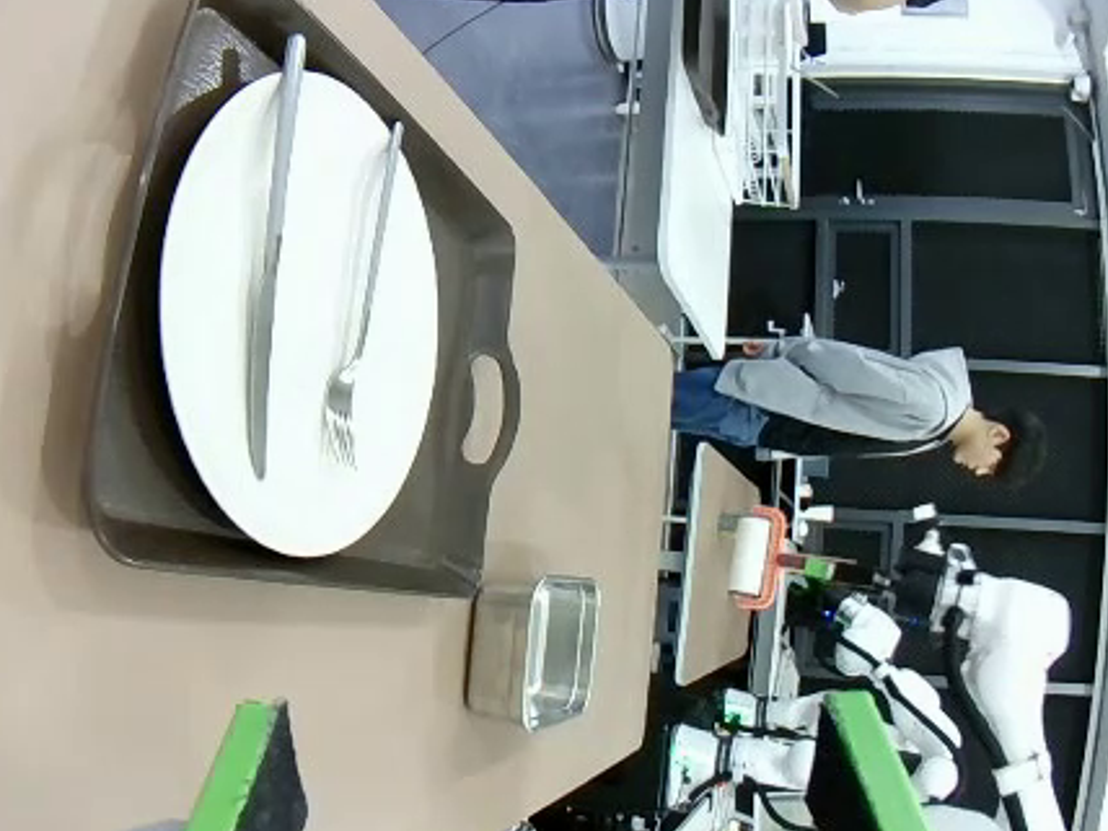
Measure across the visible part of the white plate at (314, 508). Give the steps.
Physical span ≈ 23.7 cm
Edges: (299, 102), (299, 555)
Apparent span = 555 - 102 = 453 px
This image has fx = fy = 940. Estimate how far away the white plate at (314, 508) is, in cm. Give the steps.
Distance from the camera = focal length · physical span / apparent span = 940 · 23.7 / 453 = 49.2 cm
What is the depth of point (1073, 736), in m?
3.758
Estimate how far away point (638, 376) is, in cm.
118.3
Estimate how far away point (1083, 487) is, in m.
3.868
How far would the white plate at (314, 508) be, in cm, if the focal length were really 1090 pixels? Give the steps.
Distance from the camera = focal length · physical span / apparent span = 1090 · 23.7 / 453 = 57.0 cm
